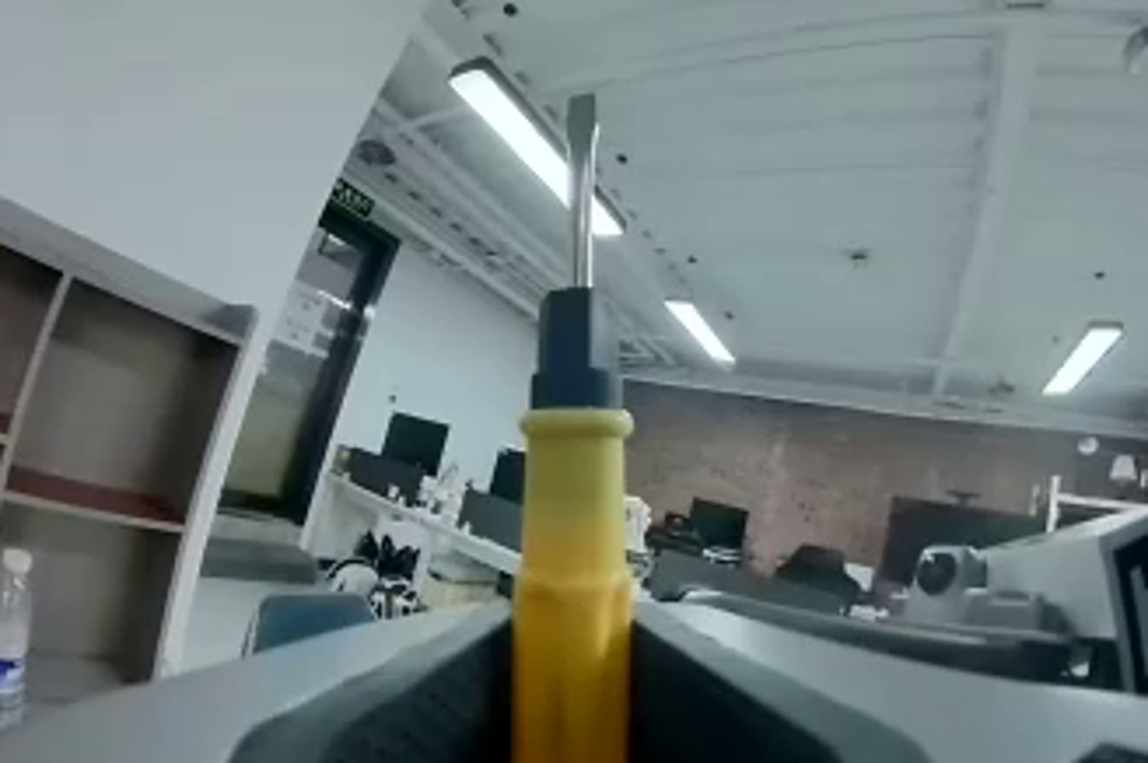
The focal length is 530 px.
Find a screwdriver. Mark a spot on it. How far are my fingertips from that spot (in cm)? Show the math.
Where the fingertips would meet: pixel (602, 597), depth ≈ 11.0 cm
Screwdriver: pixel (568, 610), depth ≈ 9.0 cm
Ahead = object depth − fingertip depth = 9.0 − 11.0 = -2.0 cm
Right of the fingertips ≈ -0.7 cm
Down from the fingertips ≈ -0.7 cm
Total distance = √(ahead² + right² + down²) = √((-2.0)² + (-0.7)² + (-0.7)²) = 2.2 cm
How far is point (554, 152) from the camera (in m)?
2.071
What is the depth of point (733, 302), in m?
4.129
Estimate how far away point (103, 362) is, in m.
0.608
